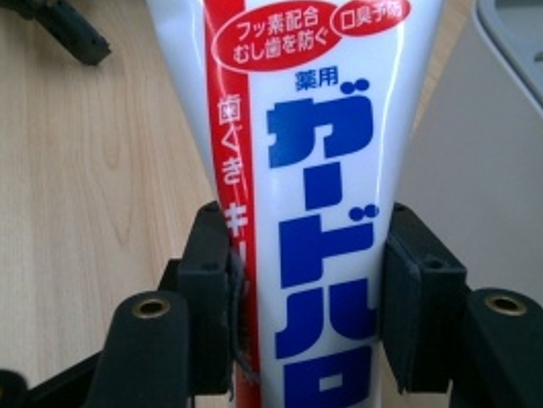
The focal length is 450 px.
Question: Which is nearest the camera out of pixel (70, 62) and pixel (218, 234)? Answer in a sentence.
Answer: Pixel (218, 234) is closest.

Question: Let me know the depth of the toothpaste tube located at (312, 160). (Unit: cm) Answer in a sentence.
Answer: I'd estimate 7.6 centimetres.

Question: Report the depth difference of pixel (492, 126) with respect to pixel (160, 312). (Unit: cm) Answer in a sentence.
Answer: Pixel (492, 126) sits 8.9 centimetres further back.

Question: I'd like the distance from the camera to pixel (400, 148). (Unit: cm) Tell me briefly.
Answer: 7.9 centimetres, roughly.

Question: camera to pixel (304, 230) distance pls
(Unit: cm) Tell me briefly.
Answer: Estimated at 7.9 centimetres.

